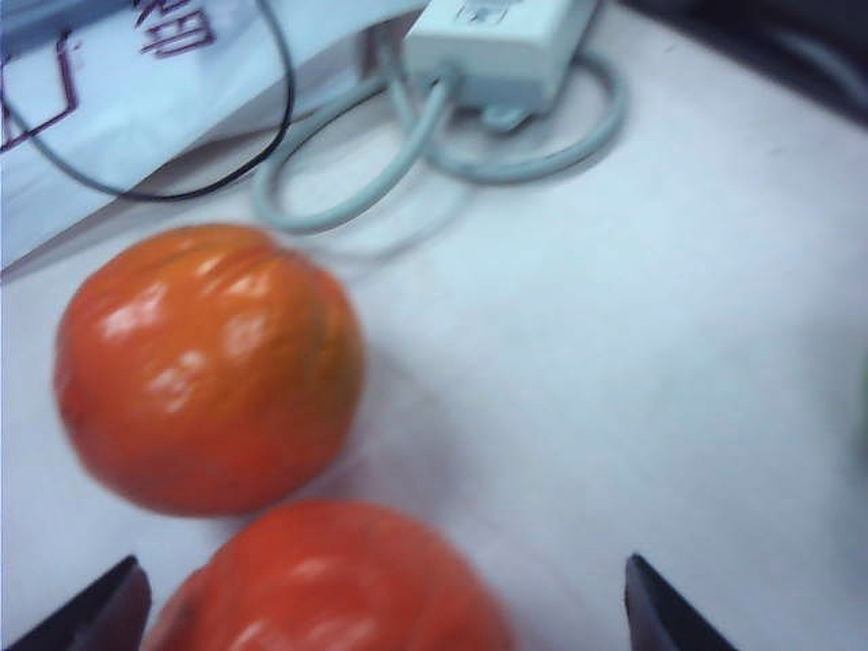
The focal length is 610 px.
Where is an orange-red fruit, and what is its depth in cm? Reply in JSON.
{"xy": [209, 366], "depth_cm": 13.2}
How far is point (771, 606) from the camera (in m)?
0.15
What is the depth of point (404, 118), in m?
0.27
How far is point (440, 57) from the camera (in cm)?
23.7
